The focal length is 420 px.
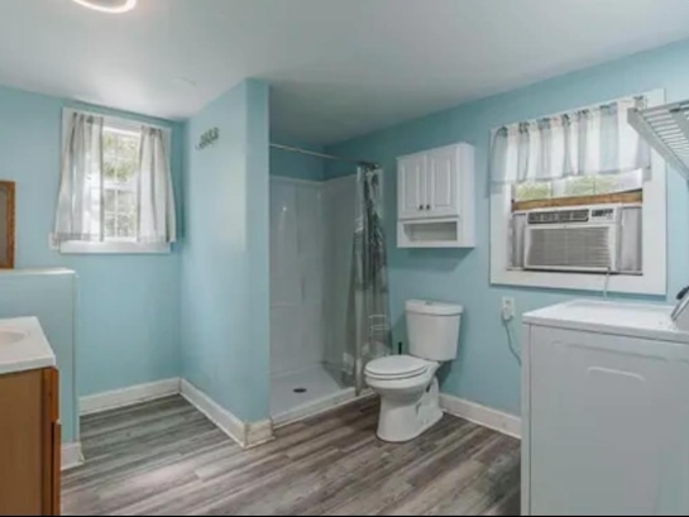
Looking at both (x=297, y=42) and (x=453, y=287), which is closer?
(x=297, y=42)

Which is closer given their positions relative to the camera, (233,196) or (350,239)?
(233,196)

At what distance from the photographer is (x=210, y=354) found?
297 centimetres

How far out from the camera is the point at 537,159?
2482 millimetres

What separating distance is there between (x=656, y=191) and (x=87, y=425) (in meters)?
3.56

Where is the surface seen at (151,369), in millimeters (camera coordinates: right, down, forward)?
(-1496, 862, 3307)

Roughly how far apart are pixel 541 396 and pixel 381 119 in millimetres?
2440

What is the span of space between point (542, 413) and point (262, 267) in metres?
1.72

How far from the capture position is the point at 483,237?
2.80 meters

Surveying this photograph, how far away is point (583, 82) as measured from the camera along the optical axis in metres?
2.34

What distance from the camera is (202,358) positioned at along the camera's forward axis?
10.1ft

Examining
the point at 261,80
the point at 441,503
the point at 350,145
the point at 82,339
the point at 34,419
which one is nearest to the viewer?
the point at 441,503

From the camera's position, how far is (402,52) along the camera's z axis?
2160 mm

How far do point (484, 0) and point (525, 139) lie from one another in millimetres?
1057

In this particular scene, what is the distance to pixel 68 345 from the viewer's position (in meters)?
2.27

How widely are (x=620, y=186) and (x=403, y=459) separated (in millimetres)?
1812

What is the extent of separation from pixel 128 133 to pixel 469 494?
10.7 feet

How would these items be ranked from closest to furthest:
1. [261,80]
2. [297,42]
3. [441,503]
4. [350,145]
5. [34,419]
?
[441,503] → [34,419] → [297,42] → [261,80] → [350,145]

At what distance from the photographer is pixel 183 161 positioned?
339 cm

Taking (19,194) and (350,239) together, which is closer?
(19,194)

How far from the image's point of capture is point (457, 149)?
9.11 feet

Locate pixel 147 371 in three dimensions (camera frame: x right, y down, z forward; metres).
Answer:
(-1.52, 0.87, 3.29)

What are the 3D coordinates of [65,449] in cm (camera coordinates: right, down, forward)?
(-141, 97, 217)
